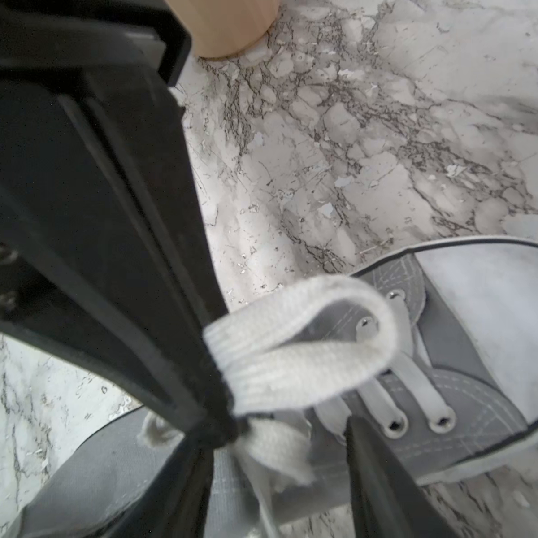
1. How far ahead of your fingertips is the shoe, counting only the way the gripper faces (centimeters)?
Roughly 2.8 centimeters.
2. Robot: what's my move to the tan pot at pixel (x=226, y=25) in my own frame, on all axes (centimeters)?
4.3 centimeters left, 14.8 centimeters up, 26.8 centimeters forward.
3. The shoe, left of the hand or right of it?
Right.
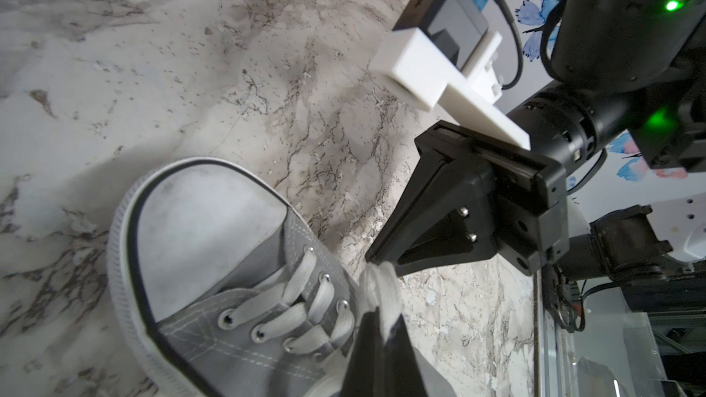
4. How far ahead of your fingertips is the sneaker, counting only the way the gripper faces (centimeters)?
Roughly 1.7 centimeters.
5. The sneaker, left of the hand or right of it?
Left.
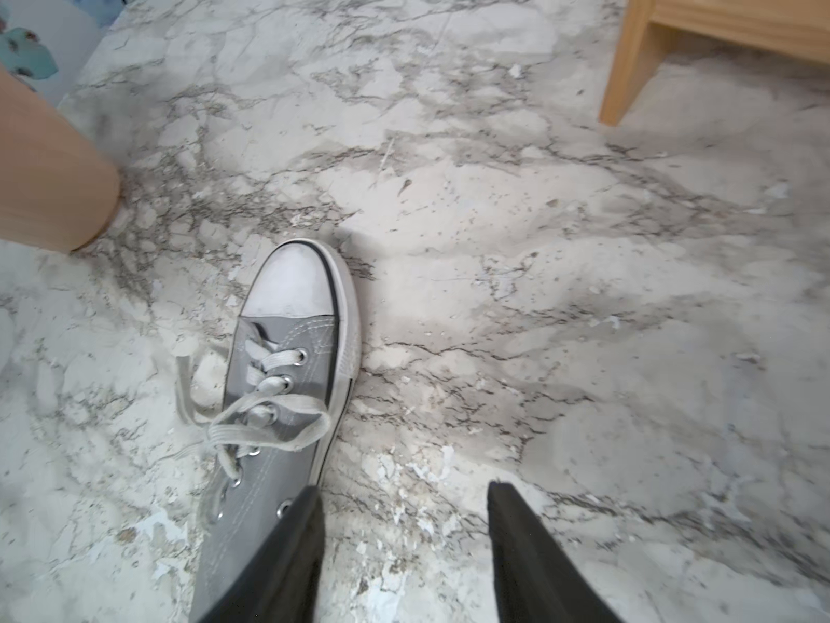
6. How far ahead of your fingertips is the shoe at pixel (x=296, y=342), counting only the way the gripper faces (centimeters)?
Roughly 10.9 centimeters.
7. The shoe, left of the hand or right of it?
Left.
